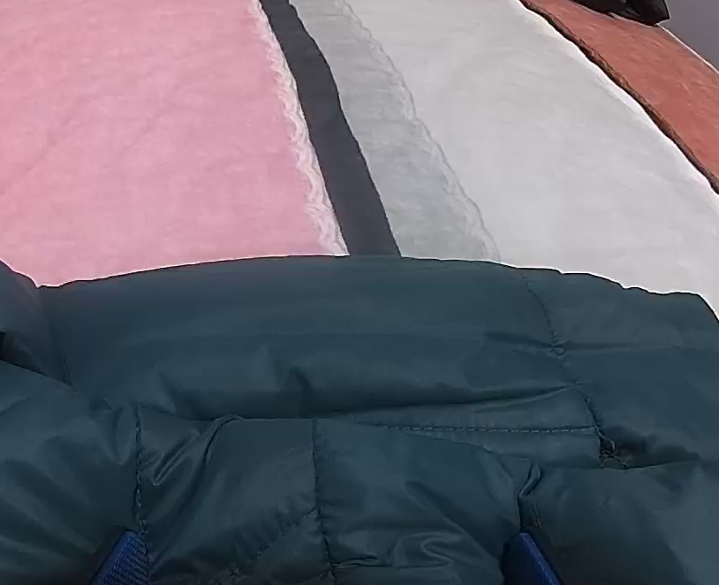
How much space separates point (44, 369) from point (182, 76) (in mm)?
269

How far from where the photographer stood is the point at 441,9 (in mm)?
516

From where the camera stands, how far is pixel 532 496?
0.120m

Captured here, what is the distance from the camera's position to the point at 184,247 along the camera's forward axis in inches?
9.23

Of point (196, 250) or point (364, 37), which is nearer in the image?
point (196, 250)

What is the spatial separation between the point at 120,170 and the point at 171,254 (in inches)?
2.94

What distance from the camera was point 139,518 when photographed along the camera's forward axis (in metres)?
0.110

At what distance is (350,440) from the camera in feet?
0.396

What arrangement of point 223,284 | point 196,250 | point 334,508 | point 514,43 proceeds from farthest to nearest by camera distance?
1. point 514,43
2. point 196,250
3. point 223,284
4. point 334,508

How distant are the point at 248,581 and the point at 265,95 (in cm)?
29.8

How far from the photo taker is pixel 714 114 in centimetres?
52.5

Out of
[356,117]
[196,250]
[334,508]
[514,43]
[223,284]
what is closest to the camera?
[334,508]

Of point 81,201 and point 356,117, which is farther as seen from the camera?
point 356,117

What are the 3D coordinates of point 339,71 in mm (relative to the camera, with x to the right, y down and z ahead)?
(-12, -159, 370)

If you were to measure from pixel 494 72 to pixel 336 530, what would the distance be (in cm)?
41.2

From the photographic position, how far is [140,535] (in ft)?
0.354

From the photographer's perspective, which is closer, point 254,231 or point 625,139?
point 254,231

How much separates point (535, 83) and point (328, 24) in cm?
17.9

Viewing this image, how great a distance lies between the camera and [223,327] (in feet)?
0.498

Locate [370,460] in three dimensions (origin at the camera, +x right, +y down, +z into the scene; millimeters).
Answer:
(3, 37, 118)

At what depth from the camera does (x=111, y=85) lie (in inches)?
12.83

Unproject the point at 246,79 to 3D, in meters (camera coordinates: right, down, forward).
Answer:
(-0.072, -0.146, 0.345)

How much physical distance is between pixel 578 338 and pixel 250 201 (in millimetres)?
166
